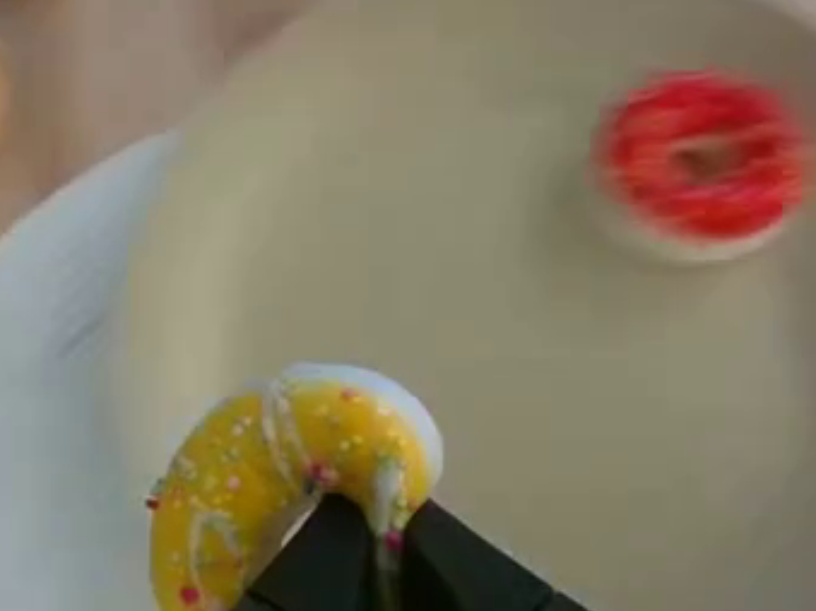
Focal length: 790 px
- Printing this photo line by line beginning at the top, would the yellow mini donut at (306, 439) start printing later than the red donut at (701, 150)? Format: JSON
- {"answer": "yes"}
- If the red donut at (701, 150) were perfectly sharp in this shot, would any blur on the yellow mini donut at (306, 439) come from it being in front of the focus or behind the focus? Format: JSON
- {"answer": "in front of the focus"}
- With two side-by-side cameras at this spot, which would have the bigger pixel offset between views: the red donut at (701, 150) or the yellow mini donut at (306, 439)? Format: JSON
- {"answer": "the yellow mini donut"}
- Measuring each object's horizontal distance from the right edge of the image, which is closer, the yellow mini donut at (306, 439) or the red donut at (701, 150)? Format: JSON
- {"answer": "the red donut"}
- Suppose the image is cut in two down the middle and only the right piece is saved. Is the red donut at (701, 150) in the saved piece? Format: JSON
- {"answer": "yes"}
